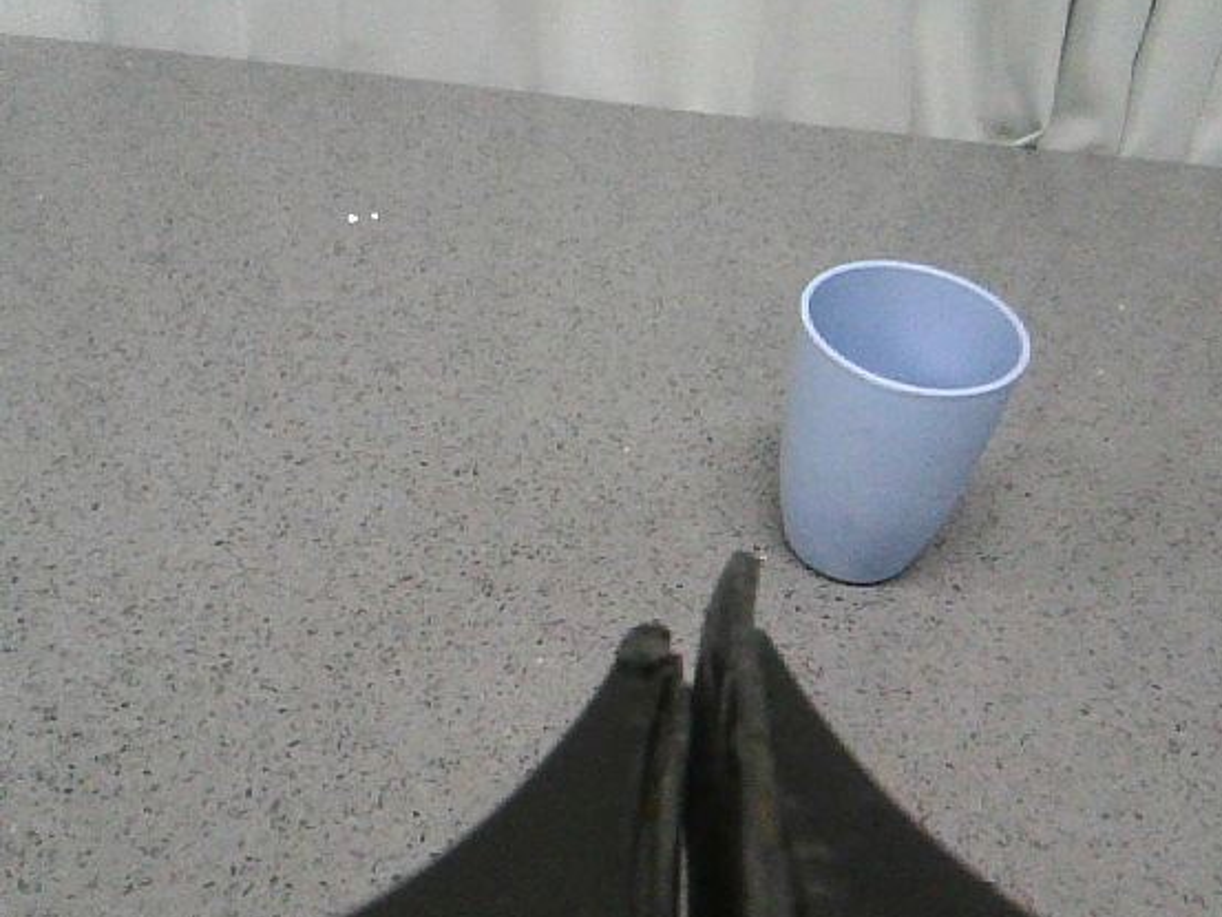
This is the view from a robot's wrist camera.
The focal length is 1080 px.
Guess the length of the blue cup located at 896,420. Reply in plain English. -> End to end, the blue cup located at 896,420 spans about 4.7 inches.
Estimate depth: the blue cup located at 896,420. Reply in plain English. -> The camera sees the blue cup located at 896,420 at a depth of 13.6 inches.
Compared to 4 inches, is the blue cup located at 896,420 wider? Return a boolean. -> false
